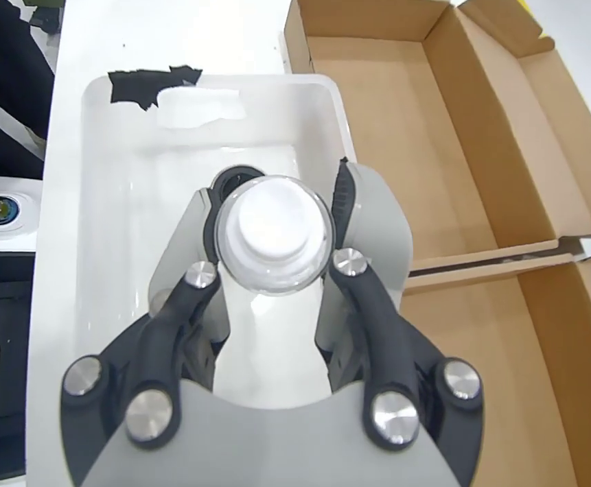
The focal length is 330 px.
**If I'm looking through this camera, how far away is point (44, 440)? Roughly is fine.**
25 cm

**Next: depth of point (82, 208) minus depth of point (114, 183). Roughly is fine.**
-8 cm

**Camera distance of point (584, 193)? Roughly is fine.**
44 cm

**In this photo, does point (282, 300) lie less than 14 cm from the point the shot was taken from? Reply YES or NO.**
NO

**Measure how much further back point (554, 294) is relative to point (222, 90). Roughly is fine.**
9 cm

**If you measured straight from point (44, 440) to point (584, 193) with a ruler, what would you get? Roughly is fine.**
65 cm

